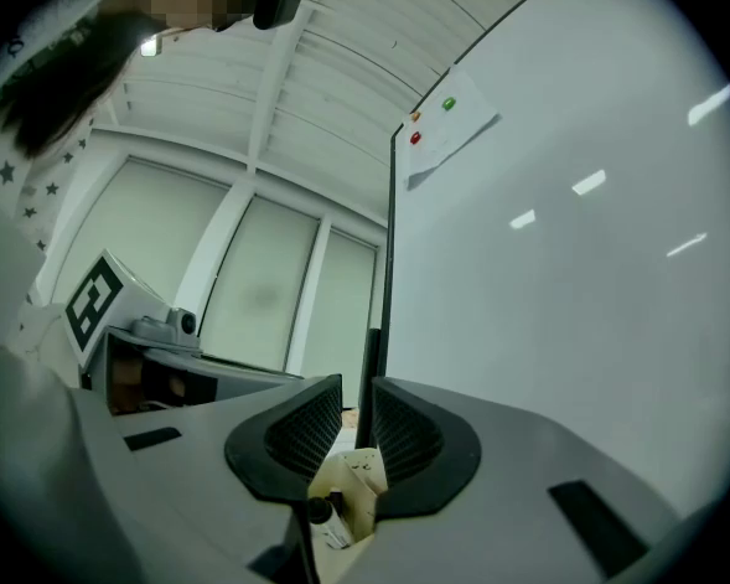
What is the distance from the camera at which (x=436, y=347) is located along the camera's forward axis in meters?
0.18

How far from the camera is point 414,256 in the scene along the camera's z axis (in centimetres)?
23.9

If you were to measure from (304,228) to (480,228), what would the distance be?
188.0cm

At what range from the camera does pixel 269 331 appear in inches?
60.28

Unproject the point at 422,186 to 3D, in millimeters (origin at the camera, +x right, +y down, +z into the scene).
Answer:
(87, -156, 251)

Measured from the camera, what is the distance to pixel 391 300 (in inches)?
10.26

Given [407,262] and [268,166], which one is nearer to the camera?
[407,262]

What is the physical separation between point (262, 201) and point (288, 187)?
305 mm

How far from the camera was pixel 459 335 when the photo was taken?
160 millimetres

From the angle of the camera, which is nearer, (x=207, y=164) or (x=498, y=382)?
(x=498, y=382)

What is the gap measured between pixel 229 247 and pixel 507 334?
6.294 ft

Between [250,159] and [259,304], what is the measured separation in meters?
1.33

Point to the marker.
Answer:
(321, 513)

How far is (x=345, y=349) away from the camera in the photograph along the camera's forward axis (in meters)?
1.84

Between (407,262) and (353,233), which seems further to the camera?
(353,233)

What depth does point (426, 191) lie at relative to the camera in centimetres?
24.0

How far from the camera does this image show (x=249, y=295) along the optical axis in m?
1.49

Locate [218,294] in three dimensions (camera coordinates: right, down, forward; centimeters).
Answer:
(-125.3, 3.4, 135.6)
